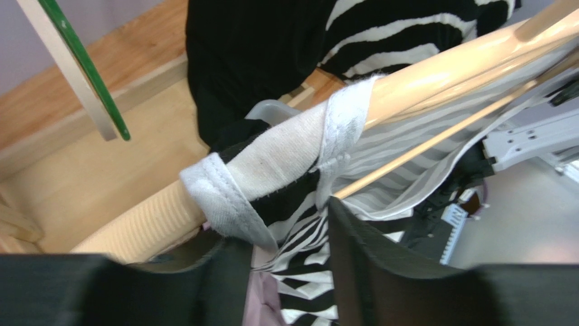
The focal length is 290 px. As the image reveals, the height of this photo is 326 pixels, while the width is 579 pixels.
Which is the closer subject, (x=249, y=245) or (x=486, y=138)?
(x=249, y=245)

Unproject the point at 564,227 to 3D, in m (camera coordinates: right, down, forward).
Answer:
(0.620, 0.141, 0.665)

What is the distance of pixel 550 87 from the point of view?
19.0 centimetres

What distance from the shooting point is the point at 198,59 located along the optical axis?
1.932ft

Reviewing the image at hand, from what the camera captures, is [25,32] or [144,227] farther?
[25,32]

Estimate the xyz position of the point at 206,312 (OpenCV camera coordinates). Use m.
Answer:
(-0.018, 0.031, 0.061)

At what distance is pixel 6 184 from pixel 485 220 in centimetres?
90.8

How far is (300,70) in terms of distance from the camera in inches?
19.24

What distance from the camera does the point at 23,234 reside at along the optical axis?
425 mm

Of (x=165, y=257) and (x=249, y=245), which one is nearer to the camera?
(x=165, y=257)

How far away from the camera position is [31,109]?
54.8cm

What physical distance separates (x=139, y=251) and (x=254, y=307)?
291 millimetres

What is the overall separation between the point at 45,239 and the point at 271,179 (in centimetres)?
53.3

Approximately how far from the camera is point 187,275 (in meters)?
0.05

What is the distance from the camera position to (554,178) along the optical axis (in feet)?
2.36

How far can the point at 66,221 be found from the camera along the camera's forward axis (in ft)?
1.56

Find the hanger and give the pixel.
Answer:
(435, 68)

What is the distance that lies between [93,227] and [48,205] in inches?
3.29
